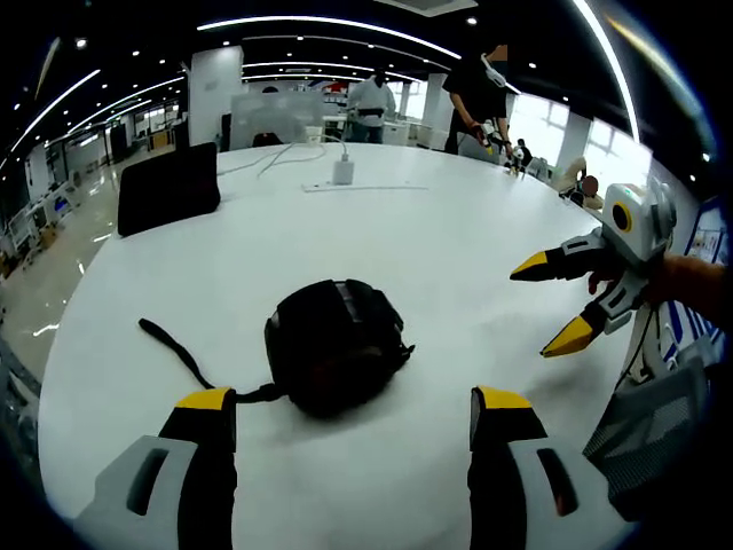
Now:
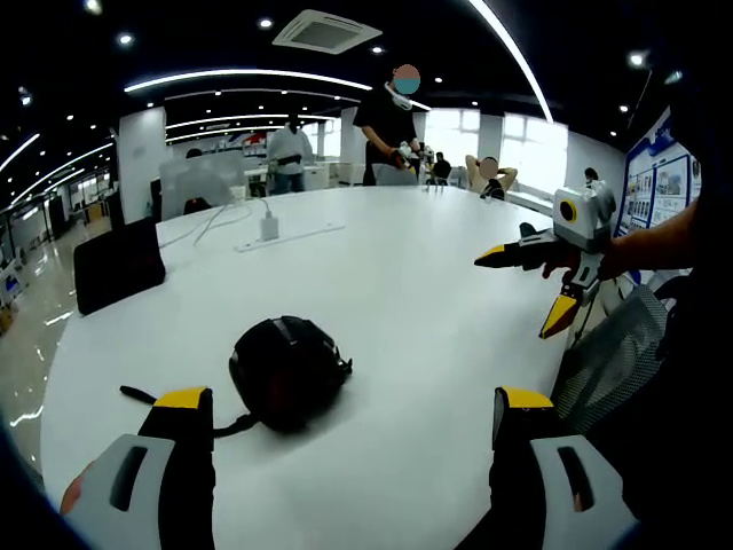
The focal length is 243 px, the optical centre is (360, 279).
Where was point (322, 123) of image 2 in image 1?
[407, 83]
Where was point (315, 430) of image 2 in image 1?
[349, 417]
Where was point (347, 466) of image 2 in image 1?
[372, 469]
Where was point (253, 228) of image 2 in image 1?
[325, 169]
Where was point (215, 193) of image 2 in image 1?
[289, 131]
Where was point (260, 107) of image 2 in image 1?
[344, 57]
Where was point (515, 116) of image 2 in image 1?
[604, 124]
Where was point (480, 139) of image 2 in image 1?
[565, 137]
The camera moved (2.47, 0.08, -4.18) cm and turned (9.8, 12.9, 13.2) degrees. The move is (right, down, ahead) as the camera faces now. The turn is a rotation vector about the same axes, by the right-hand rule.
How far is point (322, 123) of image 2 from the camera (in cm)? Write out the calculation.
Same point in image 1: (407, 83)
Lens distortion: too large to triangulate
Depth by eye ≈ 552.7 cm
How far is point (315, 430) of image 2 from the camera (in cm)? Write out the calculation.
Same point in image 1: (349, 417)
Lens distortion: too large to triangulate
Depth by eye ≈ 18.1 cm
